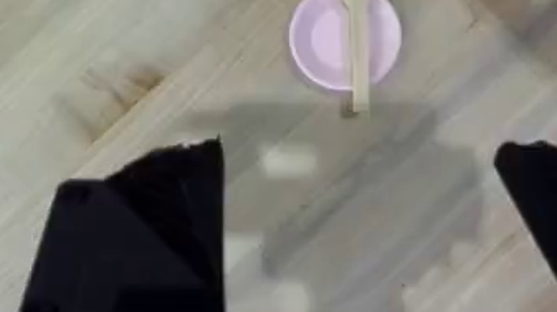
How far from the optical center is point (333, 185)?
442mm

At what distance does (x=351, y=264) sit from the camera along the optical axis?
0.44 metres

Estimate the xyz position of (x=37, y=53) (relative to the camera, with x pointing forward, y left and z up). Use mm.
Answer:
(440, 184, 78)

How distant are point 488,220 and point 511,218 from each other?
0.02m

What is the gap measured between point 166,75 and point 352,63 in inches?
5.40

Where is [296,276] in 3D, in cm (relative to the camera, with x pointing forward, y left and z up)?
(44.1, -1.2, -8.6)

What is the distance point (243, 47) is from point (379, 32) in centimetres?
9.9

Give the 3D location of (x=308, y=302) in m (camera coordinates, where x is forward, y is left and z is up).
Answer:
(0.441, -0.020, -0.104)

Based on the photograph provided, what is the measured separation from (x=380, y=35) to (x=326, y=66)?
45mm

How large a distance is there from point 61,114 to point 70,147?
2.6cm

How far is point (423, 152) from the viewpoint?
444mm

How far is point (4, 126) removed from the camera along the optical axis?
0.44 m

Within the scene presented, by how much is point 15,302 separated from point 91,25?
21.4 cm

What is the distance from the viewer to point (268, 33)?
1.453 feet

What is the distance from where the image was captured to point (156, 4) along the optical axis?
44.2cm

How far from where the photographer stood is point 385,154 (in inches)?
17.45

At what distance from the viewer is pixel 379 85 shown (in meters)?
0.44

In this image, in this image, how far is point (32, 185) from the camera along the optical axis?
1.441 ft
